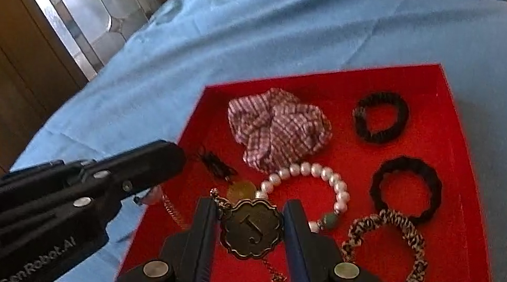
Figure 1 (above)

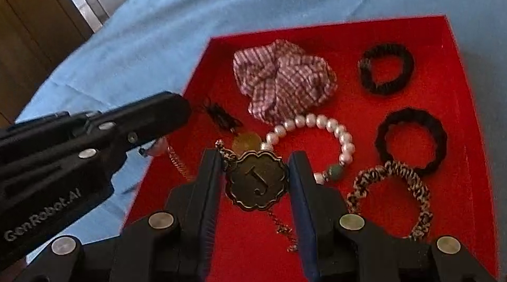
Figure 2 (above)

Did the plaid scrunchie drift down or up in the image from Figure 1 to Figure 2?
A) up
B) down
A
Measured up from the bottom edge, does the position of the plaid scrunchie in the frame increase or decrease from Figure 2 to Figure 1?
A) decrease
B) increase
A
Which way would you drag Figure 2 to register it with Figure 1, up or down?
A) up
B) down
B
